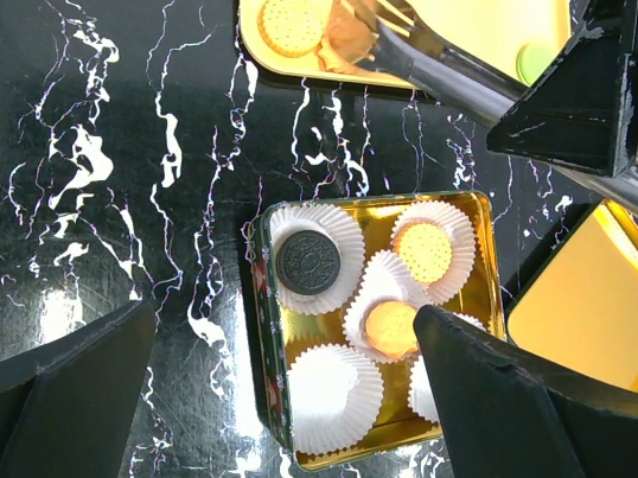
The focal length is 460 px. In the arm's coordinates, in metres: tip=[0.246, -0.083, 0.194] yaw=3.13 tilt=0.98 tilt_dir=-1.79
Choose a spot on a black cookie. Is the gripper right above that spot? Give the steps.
Black cookie: at (307, 261)
Going straight down, the gripper lands at: (212, 306)
Error right in the image: about 0.063 m
Error up in the image: about 0.032 m
Image right, in the arm's axes = (cos(yaw), sin(yaw)) = (cos(3.13), sin(3.13)) = (-1.000, 0.012)
Image up, in the arm's axes = (-sin(yaw), cos(yaw)) = (-0.012, -1.000)
Move = error right * image right + error up * image up = 0.063 * (-1.000, 0.012) + 0.032 * (-0.012, -1.000) = (-0.063, -0.031) m
Target = tip + move = (0.246, -0.083) + (-0.063, -0.031) = (0.183, -0.114) m
Distance to move = sqrt((-0.063)^2 + (-0.031)^2) = 0.070 m
Lined up (within 0.02 m)? 0.070 >= 0.02, so no
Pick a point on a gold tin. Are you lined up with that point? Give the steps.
Gold tin: at (400, 429)
Going straight down, the gripper lands at: (212, 306)
Error right in the image: about 0.130 m
Error up in the image: about -0.086 m
Image right, in the arm's axes = (cos(yaw), sin(yaw)) = (cos(3.13), sin(3.13)) = (-1.000, 0.012)
Image up, in the arm's axes = (-sin(yaw), cos(yaw)) = (-0.012, -1.000)
Move = error right * image right + error up * image up = 0.130 * (-1.000, 0.012) + (-0.086) * (-0.012, -1.000) = (-0.129, 0.088) m
Target = tip + move = (0.246, -0.083) + (-0.129, 0.088) = (0.117, 0.005) m
Distance to move = sqrt((-0.129)^2 + 0.088^2) = 0.156 m
Lined up (within 0.02 m)? 0.156 >= 0.02, so no
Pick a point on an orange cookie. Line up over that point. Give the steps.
Orange cookie: at (389, 330)
Going straight down, the gripper lands at: (212, 306)
Error right in the image: about 0.125 m
Error up in the image: about -0.017 m
Image right, in the arm's axes = (cos(yaw), sin(yaw)) = (cos(3.13), sin(3.13)) = (-1.000, 0.012)
Image up, in the arm's axes = (-sin(yaw), cos(yaw)) = (-0.012, -1.000)
Move = error right * image right + error up * image up = 0.125 * (-1.000, 0.012) + (-0.017) * (-0.012, -1.000) = (-0.125, 0.019) m
Target = tip + move = (0.246, -0.083) + (-0.125, 0.019) = (0.121, -0.064) m
Distance to move = sqrt((-0.125)^2 + 0.019^2) = 0.126 m
Lined up before the move (within 0.02 m)? 0.126 >= 0.02, so no
